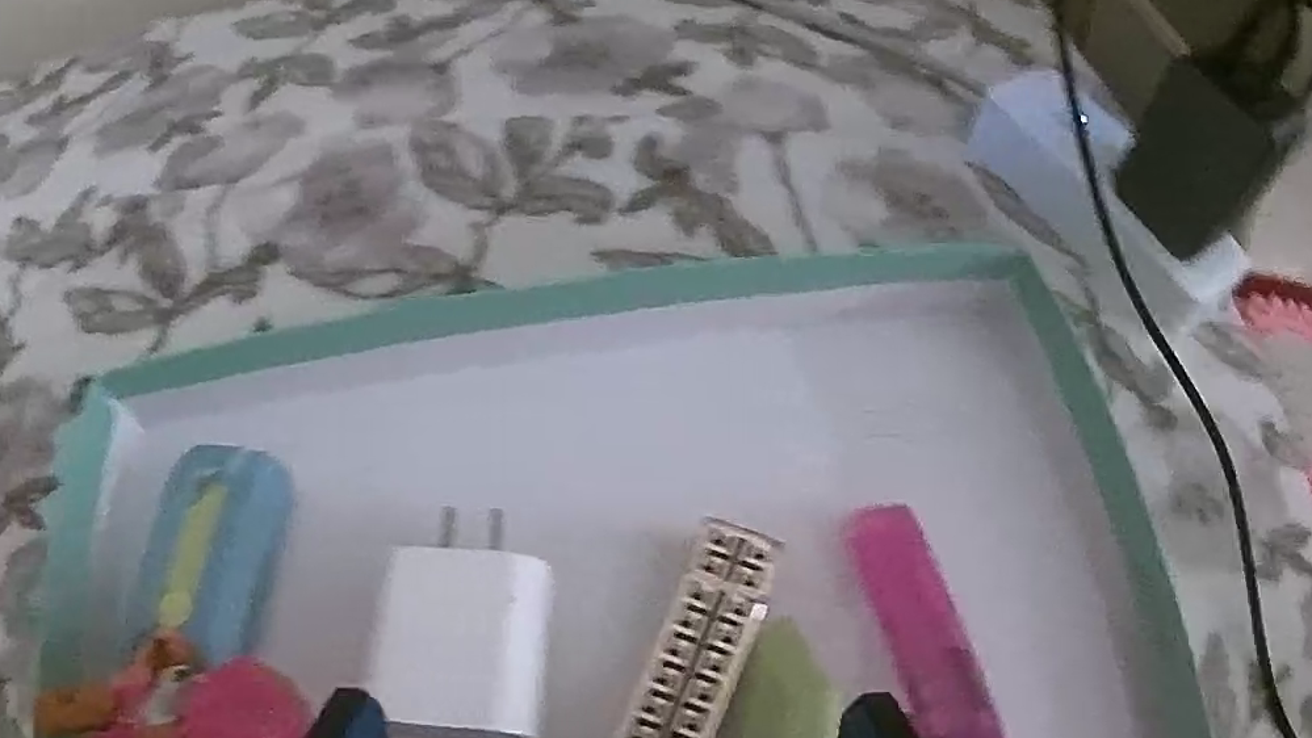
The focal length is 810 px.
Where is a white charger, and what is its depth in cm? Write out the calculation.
Position in the image: (472, 638)
Endpoints: (450, 729), (471, 547)
Apparent size = sqrt((471 - 450)^2 + (729 - 547)^2) = 183 px
True size ≈ 4.1 cm
Distance from the camera = focal length * true size / apparent size = 810 * 4.1 / 183 = 18.1 cm
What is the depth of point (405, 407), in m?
0.23
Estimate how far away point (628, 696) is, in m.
0.19
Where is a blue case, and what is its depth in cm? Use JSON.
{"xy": [223, 535], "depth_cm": 19.8}
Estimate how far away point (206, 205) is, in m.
0.28
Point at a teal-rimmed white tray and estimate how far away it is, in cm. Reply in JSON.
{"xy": [1090, 403], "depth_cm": 19.3}
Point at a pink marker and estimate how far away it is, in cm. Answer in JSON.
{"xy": [930, 638], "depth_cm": 17.3}
